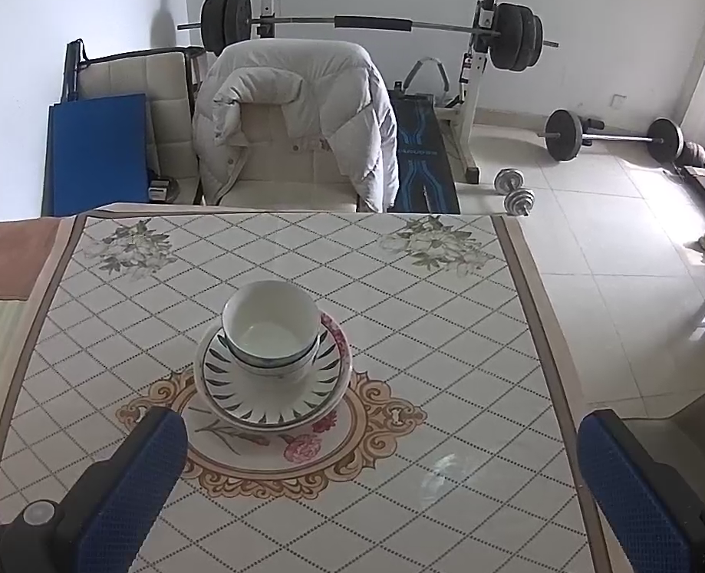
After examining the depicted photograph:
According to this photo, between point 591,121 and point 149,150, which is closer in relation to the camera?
point 149,150

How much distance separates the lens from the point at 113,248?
757mm

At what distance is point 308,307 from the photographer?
54.8 cm

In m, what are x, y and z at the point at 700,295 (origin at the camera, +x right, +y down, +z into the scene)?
(1.515, 0.049, 1.670)

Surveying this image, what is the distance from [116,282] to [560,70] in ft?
7.91

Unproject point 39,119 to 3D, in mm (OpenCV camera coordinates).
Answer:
(-857, -444, 1026)

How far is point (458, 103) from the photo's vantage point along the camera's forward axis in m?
2.25

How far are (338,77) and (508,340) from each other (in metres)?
0.82

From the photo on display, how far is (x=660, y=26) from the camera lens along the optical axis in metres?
1.90

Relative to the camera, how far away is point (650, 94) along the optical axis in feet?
7.33

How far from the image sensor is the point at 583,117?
2.41 m

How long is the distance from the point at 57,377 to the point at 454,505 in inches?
22.22

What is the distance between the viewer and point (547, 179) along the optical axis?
84.64 inches

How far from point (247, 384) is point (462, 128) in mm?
1952

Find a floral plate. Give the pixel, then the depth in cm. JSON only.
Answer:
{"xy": [340, 348], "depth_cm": 59.1}

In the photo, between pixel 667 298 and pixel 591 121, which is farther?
pixel 591 121

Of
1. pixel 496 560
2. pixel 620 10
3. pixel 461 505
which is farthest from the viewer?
pixel 620 10

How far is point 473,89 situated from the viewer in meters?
2.05
